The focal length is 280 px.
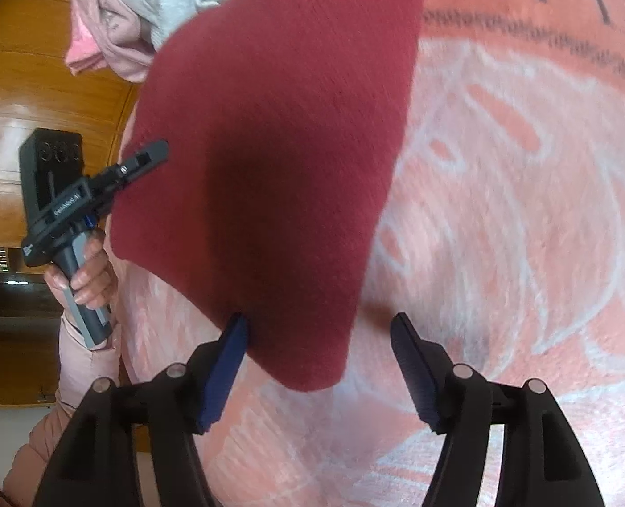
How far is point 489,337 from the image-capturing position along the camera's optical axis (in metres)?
0.096

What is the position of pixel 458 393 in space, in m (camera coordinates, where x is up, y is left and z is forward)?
(-0.042, -0.043, 0.066)

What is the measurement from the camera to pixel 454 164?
0.108m

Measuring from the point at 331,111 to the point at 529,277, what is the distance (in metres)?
0.125

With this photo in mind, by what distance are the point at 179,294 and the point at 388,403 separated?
9.29 inches

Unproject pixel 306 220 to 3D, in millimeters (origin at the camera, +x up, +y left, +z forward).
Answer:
(17, 3, 142)

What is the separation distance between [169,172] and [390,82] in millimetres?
164

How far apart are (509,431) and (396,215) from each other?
106 millimetres

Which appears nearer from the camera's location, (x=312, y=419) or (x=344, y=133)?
(x=344, y=133)

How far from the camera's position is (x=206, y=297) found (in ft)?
0.595

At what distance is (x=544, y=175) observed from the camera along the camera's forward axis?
8.1 cm

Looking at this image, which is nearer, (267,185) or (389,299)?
(389,299)

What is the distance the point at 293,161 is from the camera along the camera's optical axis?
14.2 centimetres

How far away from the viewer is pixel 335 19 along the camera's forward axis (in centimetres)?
12.1

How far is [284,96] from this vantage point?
0.140 meters

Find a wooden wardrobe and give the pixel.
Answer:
[28,70]

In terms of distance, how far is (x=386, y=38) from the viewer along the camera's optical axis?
4.45 inches
